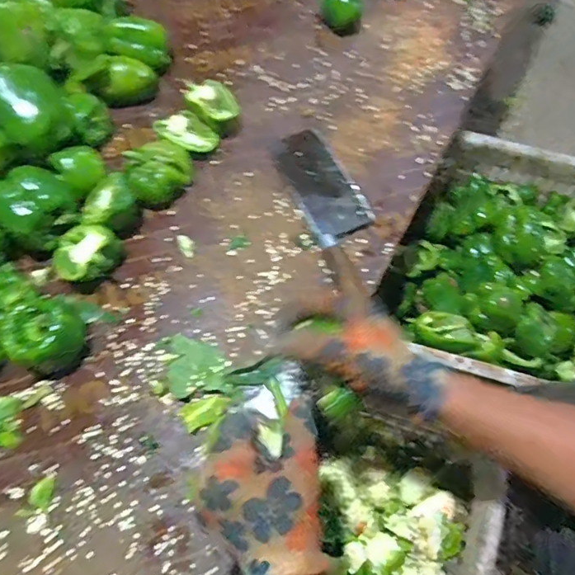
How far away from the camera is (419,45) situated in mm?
659

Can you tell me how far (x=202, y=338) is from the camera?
0.513m

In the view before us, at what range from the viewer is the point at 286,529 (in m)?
0.311

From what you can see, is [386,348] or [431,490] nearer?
[386,348]

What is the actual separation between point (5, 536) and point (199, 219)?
0.341 m

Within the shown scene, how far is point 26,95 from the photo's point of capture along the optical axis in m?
0.519

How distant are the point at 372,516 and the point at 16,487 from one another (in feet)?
1.116

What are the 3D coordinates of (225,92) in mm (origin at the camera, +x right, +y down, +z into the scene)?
(-71, -229, 594)

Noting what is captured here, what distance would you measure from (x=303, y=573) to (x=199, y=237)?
357 millimetres

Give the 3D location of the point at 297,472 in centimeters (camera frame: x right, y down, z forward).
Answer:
(0.7, 12.0, 32.6)

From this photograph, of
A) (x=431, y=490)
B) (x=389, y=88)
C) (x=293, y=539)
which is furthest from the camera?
(x=389, y=88)

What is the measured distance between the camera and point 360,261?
0.535 metres

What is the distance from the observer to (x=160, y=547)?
0.439m

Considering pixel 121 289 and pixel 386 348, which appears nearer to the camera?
pixel 386 348

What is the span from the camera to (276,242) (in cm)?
55.2

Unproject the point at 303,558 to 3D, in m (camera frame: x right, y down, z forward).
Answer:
(0.011, 0.165, 0.307)

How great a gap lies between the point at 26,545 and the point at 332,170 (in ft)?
1.532

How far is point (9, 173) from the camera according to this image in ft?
1.666

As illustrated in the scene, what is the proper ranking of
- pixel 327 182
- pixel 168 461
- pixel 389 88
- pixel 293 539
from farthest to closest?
1. pixel 389 88
2. pixel 327 182
3. pixel 168 461
4. pixel 293 539

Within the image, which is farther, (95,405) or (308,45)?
(308,45)

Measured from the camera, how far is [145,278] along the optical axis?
541mm

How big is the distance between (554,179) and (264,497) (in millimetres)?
655

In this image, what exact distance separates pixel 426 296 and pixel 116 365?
0.401m
